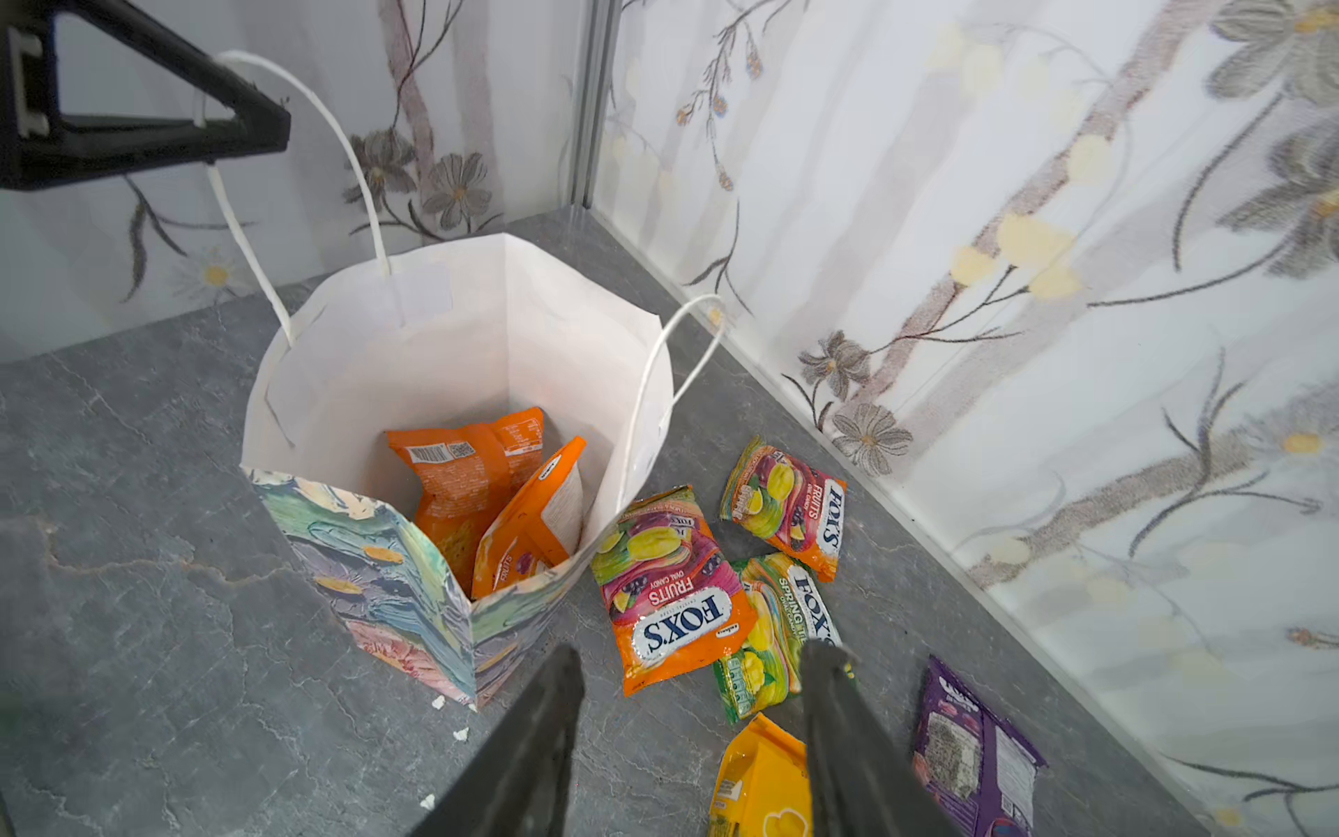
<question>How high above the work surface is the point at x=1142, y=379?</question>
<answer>28.3 cm.</answer>
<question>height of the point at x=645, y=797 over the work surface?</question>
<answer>0.0 cm.</answer>
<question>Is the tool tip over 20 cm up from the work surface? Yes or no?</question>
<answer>Yes.</answer>
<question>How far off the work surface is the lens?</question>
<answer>47.4 cm.</answer>
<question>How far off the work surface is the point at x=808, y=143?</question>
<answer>27.0 cm.</answer>
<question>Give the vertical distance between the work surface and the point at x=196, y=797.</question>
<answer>0.0 cm.</answer>
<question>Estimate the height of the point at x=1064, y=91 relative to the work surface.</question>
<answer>41.2 cm.</answer>
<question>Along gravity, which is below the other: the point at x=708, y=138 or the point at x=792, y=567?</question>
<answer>The point at x=792, y=567.</answer>
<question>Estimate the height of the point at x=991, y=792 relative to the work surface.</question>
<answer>3.6 cm.</answer>
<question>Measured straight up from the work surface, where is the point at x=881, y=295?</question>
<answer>19.1 cm.</answer>
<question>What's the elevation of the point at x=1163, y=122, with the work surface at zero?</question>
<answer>42.6 cm.</answer>
